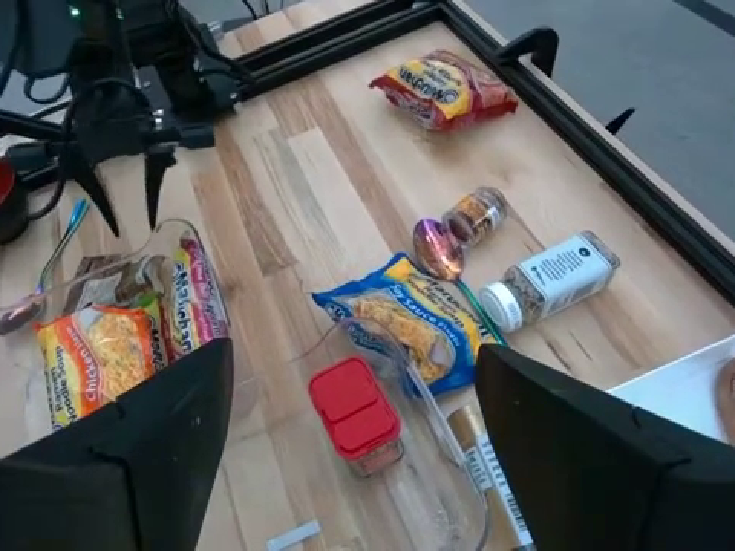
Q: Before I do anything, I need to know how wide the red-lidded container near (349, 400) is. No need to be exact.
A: About 5 centimetres across.
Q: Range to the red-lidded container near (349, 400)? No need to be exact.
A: The red-lidded container near (349, 400) sits about 35 centimetres away.
